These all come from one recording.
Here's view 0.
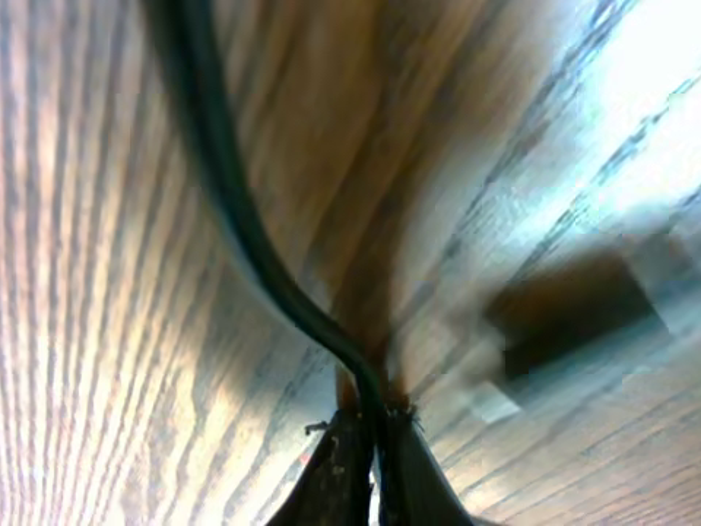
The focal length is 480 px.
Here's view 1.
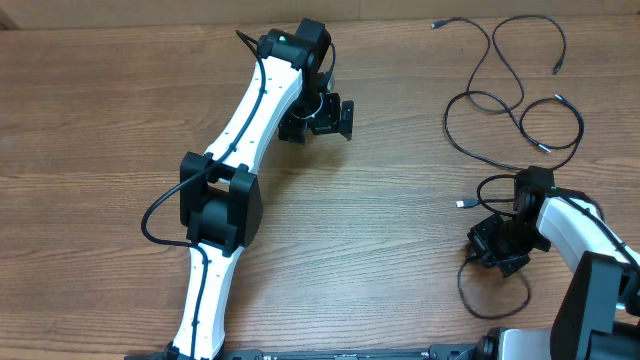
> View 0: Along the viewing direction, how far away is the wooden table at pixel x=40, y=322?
roughly 8.6 cm
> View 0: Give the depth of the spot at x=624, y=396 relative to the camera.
roughly 8.3 cm
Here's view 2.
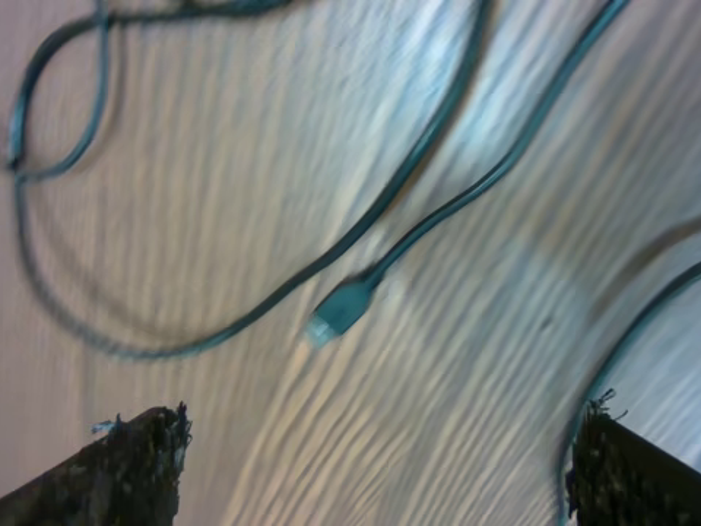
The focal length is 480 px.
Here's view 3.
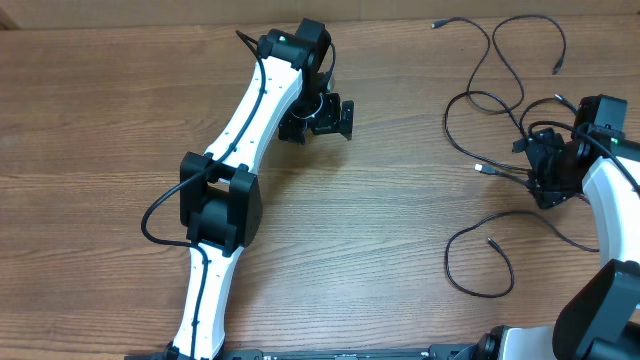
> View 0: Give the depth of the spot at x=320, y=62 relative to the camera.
roughly 5.1 cm
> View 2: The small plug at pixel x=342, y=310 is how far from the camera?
roughly 20.8 cm
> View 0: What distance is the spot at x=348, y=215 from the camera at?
roughly 6.3 cm
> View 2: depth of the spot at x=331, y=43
roughly 17.4 cm
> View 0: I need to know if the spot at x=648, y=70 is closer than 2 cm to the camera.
no
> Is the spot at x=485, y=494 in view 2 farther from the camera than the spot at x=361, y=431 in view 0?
yes
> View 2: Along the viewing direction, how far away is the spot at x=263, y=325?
roughly 22.8 cm
